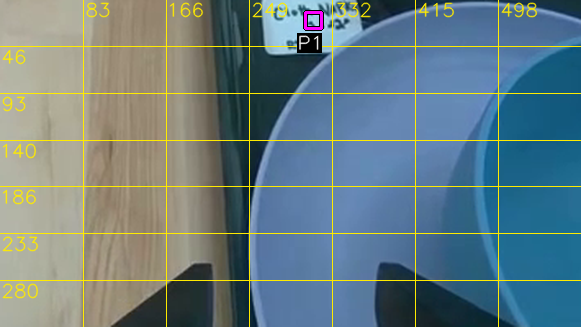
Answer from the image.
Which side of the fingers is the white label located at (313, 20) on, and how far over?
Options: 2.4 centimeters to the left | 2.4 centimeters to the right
2.4 centimeters to the right
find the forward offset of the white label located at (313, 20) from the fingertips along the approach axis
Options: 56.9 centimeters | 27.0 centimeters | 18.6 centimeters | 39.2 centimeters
18.6 centimeters
